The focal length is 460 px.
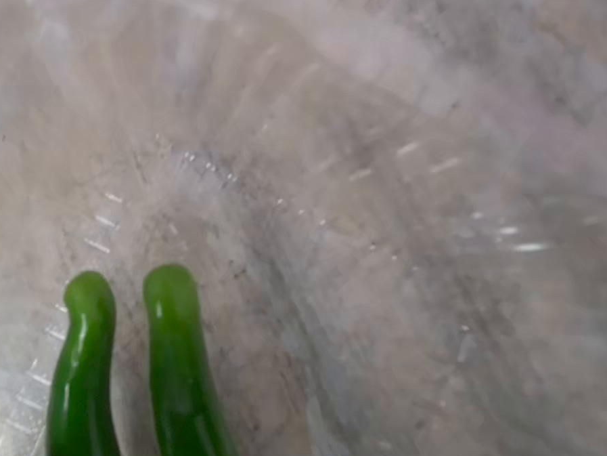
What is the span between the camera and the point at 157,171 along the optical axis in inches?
4.83

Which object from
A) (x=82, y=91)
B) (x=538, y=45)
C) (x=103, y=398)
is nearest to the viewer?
(x=103, y=398)

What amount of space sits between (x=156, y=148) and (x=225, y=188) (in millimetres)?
22

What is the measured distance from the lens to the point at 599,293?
13.9cm

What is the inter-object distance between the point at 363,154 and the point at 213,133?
41 mm

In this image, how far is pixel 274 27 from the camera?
13.2 centimetres

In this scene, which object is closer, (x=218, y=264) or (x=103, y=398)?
(x=103, y=398)

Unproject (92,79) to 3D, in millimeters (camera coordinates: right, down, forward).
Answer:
(-61, -41, 122)

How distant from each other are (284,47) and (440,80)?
0.043 m

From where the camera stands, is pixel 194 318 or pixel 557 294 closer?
pixel 194 318

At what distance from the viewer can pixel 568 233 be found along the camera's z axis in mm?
140

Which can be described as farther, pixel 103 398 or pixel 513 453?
pixel 513 453

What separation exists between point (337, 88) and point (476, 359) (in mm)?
76

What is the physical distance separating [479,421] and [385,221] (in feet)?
0.172

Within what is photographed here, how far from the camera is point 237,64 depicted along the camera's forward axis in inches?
5.10

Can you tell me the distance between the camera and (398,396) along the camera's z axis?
0.420 feet

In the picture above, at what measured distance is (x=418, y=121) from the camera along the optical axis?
0.447ft

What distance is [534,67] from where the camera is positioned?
14.3cm

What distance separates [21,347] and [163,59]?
0.087m

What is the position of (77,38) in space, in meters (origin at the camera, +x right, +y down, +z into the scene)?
(-0.066, -0.052, 0.122)

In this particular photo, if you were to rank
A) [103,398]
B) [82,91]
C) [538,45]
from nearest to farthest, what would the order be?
[103,398] < [82,91] < [538,45]

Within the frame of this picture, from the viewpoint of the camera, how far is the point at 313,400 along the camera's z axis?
124mm

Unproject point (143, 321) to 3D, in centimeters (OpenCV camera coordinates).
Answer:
(-4.4, 2.4, 11.8)
